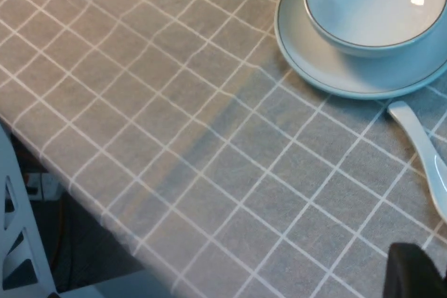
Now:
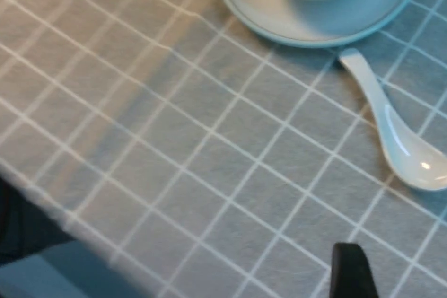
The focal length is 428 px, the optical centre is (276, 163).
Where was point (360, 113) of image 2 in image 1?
[409, 162]
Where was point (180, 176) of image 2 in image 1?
[238, 211]
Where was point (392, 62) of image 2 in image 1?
[439, 116]
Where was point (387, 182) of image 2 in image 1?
[435, 230]
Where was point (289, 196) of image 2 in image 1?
[339, 236]
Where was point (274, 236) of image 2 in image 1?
[324, 274]
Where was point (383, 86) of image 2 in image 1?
[431, 138]
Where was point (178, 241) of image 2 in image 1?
[233, 272]
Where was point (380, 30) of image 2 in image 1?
[427, 86]
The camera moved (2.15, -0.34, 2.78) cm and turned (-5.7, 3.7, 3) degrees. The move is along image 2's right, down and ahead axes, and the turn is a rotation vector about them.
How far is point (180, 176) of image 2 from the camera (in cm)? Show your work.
Same point in image 1: (238, 211)
Lens distortion: small
Without the rotation = (238, 211) rotated by (5.7, -3.7, -3) degrees = (212, 171)
Shift in x = 212 − 180 = 32 px
Pixels from centre = 212 − 276 = -64 px
Depth = (focal length × move right − pixels from centre × move ahead) ÷ shift = (428 × 2.15 − (-64) × 2.78) ÷ 32 = (920.2 − (-177.92)) ÷ 32 = 1098.12 ÷ 32 = 34.3 cm
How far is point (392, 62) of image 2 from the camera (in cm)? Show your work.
Same point in image 1: (439, 116)
Lens distortion: small
Without the rotation = (439, 116) rotated by (5.7, -3.7, -3) degrees = (407, 66)
Shift in x = 407 − 392 = 15 px
Pixels from centre = 407 − 276 = 131 px
Depth = (focal length × move right − pixels from centre × move ahead) ÷ shift = (428 × 2.15 − 131 × 2.78) ÷ 15 = (920.2 − 364.18) ÷ 15 = 556.02 ÷ 15 = 37.1 cm
